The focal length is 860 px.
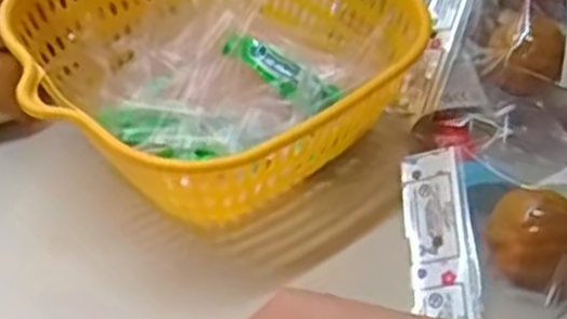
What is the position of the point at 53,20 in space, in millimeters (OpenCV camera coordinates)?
(-132, -80, 496)

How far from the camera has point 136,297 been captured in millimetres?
438

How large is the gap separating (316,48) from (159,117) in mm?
112

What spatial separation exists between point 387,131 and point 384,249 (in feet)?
0.30

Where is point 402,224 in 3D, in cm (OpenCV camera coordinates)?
(6.2, 3.3, 44.4)

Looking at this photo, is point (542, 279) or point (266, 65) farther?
point (266, 65)

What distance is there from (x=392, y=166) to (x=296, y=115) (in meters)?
0.06

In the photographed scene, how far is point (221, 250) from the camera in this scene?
45.0 cm

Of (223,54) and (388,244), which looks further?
(223,54)

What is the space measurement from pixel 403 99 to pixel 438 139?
0.03 meters

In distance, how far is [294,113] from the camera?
48.6 centimetres

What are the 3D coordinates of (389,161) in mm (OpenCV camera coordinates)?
(60, 1, 482)

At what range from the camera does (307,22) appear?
53.5 centimetres

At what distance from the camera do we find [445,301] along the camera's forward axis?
41.0 cm

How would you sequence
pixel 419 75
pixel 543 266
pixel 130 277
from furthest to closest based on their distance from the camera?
pixel 419 75, pixel 130 277, pixel 543 266

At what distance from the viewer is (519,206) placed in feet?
1.33

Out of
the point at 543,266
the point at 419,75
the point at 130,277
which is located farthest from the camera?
the point at 419,75

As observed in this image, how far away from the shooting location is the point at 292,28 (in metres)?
0.55

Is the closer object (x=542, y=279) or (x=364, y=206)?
(x=542, y=279)

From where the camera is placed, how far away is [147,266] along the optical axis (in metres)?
0.45

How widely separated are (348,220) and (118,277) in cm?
12.2

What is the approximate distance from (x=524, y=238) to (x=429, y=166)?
0.06 metres

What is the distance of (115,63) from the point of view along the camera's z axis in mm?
518
